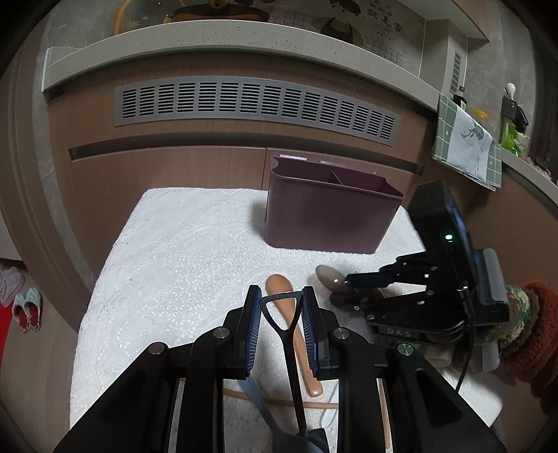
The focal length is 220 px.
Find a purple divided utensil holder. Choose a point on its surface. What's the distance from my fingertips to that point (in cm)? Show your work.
Where the fingertips would meet: at (279, 291), depth ≈ 13.1 cm
Purple divided utensil holder: at (331, 206), depth ≈ 26.0 cm
Forward = object depth - fingertip depth = 26.0 - 13.1 = 12.9 cm
Right of the fingertips ≈ 6.5 cm
Down from the fingertips ≈ -7.2 cm
Distance = √(forward² + right² + down²) = √(12.9² + 6.5² + (-7.2)²) = 16.1 cm
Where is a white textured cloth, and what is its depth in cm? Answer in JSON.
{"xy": [181, 251], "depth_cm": 26.0}
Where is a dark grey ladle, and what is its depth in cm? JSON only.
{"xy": [283, 307], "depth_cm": 21.7}
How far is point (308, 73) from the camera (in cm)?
30.3
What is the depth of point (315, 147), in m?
0.40
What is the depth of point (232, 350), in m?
0.07
